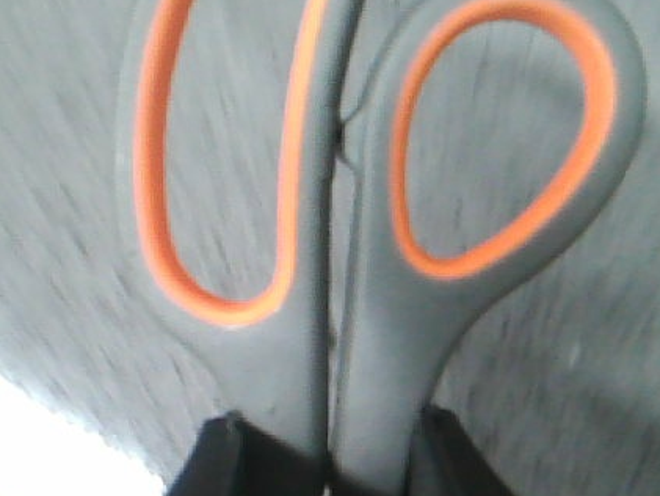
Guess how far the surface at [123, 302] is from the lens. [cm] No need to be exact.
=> Around 20 centimeters.
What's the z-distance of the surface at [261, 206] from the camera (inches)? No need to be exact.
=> Estimated at 8 inches.
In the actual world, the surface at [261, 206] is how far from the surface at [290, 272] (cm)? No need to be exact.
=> roughly 11 centimeters
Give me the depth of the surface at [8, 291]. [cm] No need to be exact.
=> Maybe 20 centimeters.
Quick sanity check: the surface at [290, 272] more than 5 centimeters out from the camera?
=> yes
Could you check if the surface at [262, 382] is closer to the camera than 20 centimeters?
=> yes
